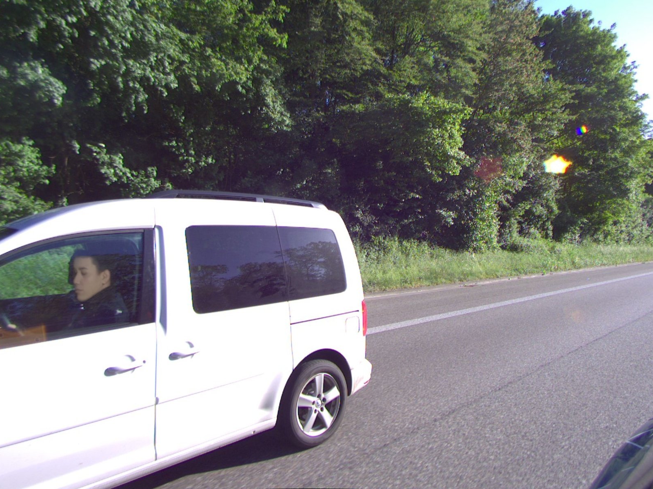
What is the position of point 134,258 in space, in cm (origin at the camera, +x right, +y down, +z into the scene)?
(-109, 7, 227)

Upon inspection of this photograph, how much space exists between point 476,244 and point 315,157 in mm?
11720

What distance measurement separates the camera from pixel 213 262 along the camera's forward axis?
2376 millimetres

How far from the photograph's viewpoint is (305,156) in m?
13.9

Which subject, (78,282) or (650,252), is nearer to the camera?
(78,282)

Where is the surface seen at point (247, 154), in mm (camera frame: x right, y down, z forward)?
(-2851, -3113, 14332)

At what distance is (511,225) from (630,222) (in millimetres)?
28123

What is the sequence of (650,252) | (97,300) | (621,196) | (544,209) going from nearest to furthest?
(97,300)
(544,209)
(650,252)
(621,196)

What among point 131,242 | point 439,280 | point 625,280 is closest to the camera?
point 131,242

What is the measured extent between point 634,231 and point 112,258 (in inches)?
2233

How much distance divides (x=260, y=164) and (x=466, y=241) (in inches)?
473

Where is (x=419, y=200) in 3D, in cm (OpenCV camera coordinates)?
(433, -198, 1913)

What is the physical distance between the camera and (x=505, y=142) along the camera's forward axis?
23.8m

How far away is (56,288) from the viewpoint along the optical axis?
3.34 m

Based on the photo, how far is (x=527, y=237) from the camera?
85.5 feet

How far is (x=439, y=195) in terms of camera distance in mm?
20047

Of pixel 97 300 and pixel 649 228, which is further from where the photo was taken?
pixel 649 228

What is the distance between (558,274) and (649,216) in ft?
148

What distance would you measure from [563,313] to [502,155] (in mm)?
14917

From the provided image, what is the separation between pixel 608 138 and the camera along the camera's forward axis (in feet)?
111

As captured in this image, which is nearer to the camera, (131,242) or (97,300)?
(131,242)

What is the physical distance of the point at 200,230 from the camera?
253 centimetres

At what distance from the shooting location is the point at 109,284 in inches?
82.8
